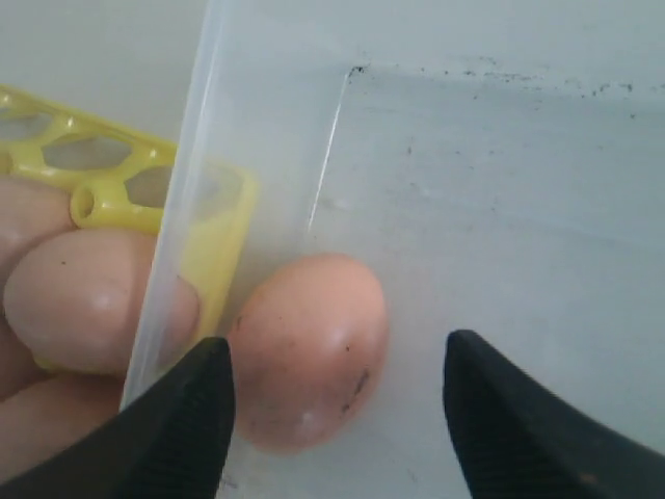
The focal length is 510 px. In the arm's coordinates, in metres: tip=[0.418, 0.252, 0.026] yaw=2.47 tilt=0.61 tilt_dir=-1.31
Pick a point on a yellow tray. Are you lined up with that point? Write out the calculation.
Yellow tray: pixel (121, 192)
Going straight down, the gripper lands at: (346, 368)
Offset right in the image ≈ -0.085 m
Offset up in the image ≈ 0.043 m
Image right, in the arm's axes = (cos(yaw), sin(yaw)) = (cos(2.47), sin(2.47)) = (-0.783, 0.622)
Image up, in the arm's axes = (-sin(yaw), cos(yaw)) = (-0.622, -0.783)
Move = offset right * image right + offset up * image up = -0.085 * (-0.783, 0.622) + 0.043 * (-0.622, -0.783) = (0.040, -0.087) m
New position = tip + move = (0.418, 0.252) + (0.040, -0.087) = (0.458, 0.165) m
Distance to move = sqrt(0.040^2 + (-0.087)^2) = 0.096 m
Lined up (within 0.02 m)? 0.096 >= 0.02, so no
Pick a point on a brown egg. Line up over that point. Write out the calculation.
Brown egg: pixel (308, 337)
Going straight down, the gripper lands at: (346, 368)
Offset right in the image ≈ -0.008 m
Offset up in the image ≈ 0.007 m
Image right, in the arm's axes = (cos(yaw), sin(yaw)) = (cos(2.47), sin(2.47)) = (-0.783, 0.622)
Image up, in the arm's axes = (-sin(yaw), cos(yaw)) = (-0.622, -0.783)
Move = offset right * image right + offset up * image up = -0.008 * (-0.783, 0.622) + 0.007 * (-0.622, -0.783) = (0.002, -0.010) m
New position = tip + move = (0.418, 0.252) + (0.002, -0.010) = (0.420, 0.242) m
Distance to move = sqrt(0.002^2 + (-0.010)^2) = 0.010 m
Lined up before the move (within 0.02 m)? 0.010 < 0.02, so yes
